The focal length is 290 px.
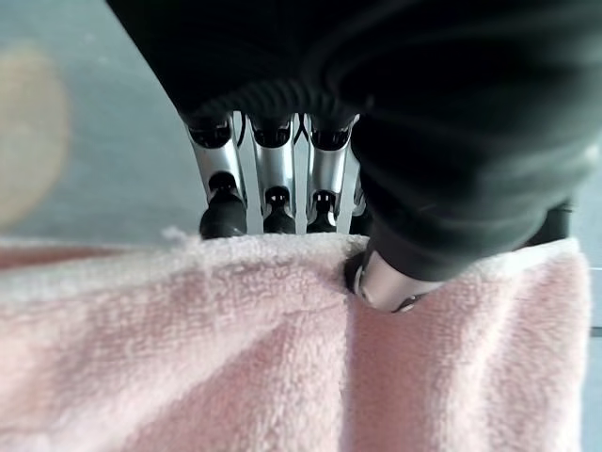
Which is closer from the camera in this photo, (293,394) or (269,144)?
(293,394)

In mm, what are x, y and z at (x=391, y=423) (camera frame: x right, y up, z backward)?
(32, -67, -111)

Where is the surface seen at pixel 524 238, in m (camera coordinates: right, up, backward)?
(0.047, 0.001, -0.064)

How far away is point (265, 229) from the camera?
0.162 meters

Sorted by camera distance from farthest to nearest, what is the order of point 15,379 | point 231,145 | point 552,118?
point 231,145 > point 15,379 > point 552,118

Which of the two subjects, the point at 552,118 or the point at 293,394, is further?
the point at 293,394

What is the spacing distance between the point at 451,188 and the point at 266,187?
0.370 feet

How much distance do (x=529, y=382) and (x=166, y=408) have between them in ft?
0.427

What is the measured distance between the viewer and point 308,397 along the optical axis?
10.8 cm

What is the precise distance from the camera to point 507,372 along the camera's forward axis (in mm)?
110

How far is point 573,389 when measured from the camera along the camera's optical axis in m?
0.112

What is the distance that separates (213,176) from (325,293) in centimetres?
7.7

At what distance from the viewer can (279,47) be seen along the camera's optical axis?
60 millimetres

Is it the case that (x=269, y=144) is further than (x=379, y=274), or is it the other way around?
(x=269, y=144)

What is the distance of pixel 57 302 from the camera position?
0.333 ft

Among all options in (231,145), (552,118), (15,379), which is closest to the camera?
(552,118)

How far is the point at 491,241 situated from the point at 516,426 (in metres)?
0.090

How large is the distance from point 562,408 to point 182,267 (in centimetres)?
15.3

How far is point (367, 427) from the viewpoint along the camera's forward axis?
111 mm

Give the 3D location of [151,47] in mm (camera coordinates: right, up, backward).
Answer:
(-35, 44, -66)

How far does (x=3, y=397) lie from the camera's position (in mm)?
88

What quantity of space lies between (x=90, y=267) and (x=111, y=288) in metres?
0.012

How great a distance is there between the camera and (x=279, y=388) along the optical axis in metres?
0.105
